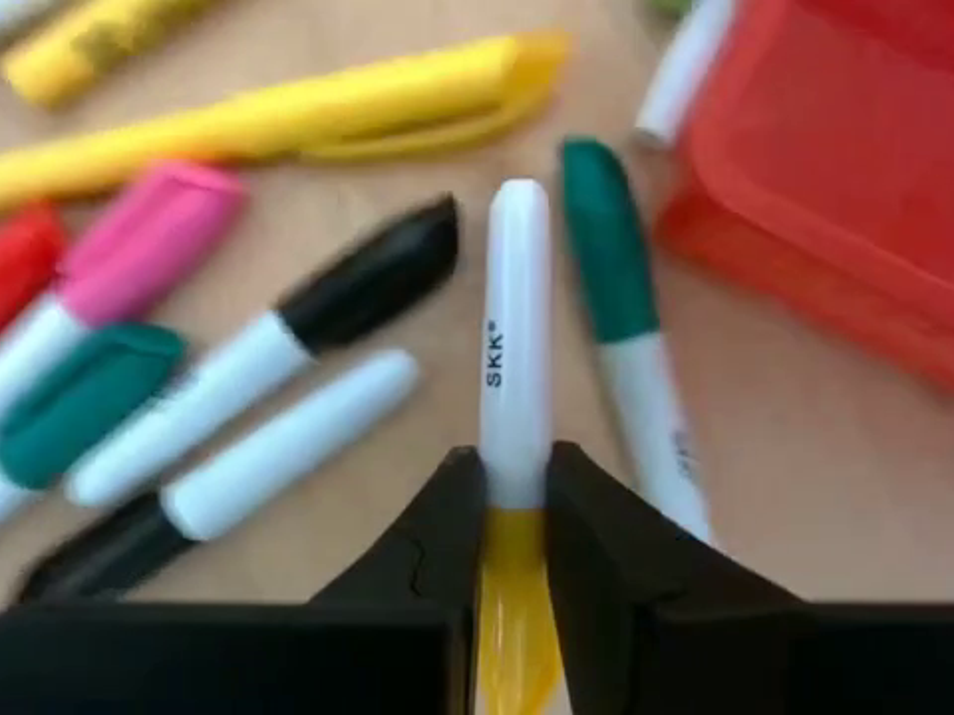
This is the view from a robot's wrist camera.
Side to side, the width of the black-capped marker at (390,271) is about 0.5 in.
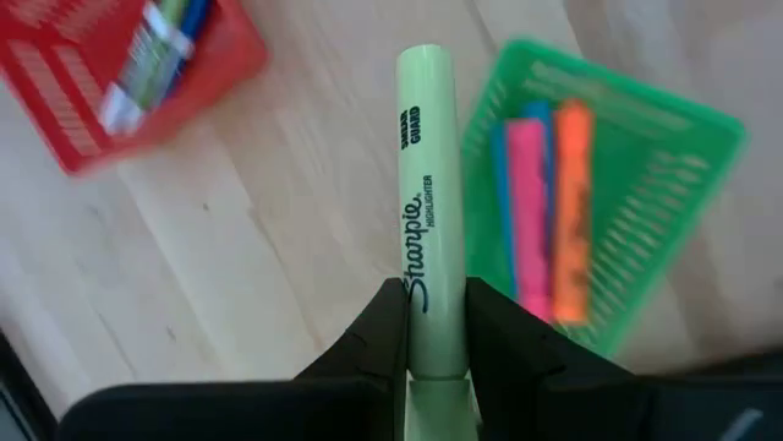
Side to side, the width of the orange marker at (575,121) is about 0.7 in.
